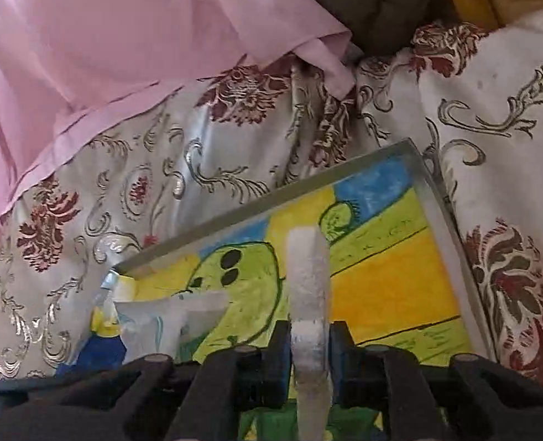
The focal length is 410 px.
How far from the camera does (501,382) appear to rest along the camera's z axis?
0.235 ft

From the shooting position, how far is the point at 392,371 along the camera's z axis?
0.08m

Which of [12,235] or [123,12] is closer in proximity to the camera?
[12,235]

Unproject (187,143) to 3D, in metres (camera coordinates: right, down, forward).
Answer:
(-0.102, -0.093, 0.484)

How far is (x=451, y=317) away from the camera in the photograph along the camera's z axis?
213 millimetres

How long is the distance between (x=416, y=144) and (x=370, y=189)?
0.06 metres

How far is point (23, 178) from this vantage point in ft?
2.26

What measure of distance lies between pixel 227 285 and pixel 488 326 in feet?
0.81

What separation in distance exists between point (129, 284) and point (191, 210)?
0.357ft

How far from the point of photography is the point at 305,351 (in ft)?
0.38

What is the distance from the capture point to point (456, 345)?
0.20 m

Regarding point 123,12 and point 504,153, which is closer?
point 504,153

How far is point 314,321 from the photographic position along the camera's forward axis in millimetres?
119

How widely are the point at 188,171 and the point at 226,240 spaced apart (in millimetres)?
114

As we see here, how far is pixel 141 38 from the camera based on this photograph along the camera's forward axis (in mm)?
789

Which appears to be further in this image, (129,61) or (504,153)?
(129,61)

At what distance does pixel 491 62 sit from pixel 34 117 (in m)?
0.92

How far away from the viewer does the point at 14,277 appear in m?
0.54

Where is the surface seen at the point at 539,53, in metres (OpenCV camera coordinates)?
(0.180, -0.117, 0.219)

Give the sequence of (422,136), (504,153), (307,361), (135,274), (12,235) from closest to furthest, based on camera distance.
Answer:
(307,361), (504,153), (422,136), (135,274), (12,235)

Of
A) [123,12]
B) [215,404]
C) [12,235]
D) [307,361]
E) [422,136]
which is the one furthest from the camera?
[123,12]

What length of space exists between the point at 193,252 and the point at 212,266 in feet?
0.12

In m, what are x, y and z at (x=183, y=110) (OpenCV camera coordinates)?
(-0.120, -0.148, 0.532)
